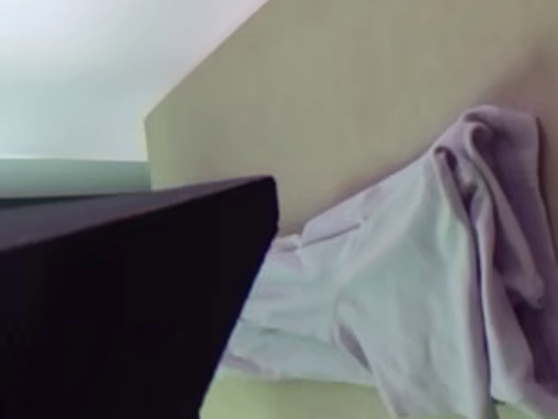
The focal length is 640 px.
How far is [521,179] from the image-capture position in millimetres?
326

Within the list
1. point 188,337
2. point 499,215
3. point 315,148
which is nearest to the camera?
point 188,337

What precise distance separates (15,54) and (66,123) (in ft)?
1.04

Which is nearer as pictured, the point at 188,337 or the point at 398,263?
the point at 188,337

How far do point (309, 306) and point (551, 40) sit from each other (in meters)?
0.33

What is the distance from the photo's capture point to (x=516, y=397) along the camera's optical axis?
32.3cm

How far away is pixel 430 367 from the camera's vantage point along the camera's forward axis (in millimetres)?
427

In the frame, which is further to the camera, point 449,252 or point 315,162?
point 315,162

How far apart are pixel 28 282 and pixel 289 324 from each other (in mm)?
543

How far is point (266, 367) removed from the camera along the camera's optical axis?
0.66 meters

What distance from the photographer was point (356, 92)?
471 mm

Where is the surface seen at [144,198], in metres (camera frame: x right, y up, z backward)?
(-0.019, 0.001, -0.089)

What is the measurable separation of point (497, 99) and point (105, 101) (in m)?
0.71

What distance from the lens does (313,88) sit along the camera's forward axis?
52.7 centimetres

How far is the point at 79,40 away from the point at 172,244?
671mm

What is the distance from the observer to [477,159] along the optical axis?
0.33 m

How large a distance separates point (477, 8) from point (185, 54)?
1.604 feet

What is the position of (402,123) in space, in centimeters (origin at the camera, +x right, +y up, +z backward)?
(8.4, 5.8, -42.7)

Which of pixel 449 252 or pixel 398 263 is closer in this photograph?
pixel 449 252

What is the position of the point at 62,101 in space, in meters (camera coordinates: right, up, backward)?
(-0.331, 0.139, -0.919)

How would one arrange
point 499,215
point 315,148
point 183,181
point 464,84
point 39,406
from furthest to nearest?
point 183,181
point 315,148
point 464,84
point 499,215
point 39,406

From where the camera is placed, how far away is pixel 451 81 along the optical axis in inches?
14.89

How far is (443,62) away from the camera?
38.2 centimetres
